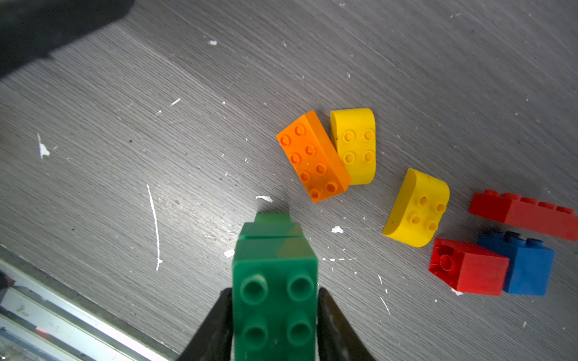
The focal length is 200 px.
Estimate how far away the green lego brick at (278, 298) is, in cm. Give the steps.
Physical span ≈ 3.2 cm
Edges: (232, 298), (316, 298)
Apparent span = 316 − 232 = 84 px
Depth = focal length × physical span ÷ apparent span = 200 × 3.2 ÷ 84 = 7.6 cm
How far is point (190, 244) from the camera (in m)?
0.195
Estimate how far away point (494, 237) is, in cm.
18.1
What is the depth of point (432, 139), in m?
0.184
